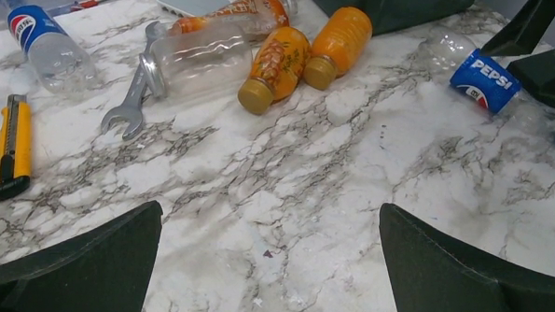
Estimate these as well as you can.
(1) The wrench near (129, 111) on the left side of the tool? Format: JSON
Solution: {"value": true}
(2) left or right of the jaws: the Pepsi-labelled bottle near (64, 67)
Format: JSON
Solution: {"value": "left"}
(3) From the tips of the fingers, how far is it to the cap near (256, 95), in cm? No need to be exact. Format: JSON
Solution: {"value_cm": 30}
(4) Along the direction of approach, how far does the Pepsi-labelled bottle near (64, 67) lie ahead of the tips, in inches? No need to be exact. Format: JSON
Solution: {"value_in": 11}
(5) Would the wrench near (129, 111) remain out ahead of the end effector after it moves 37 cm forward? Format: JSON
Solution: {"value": false}
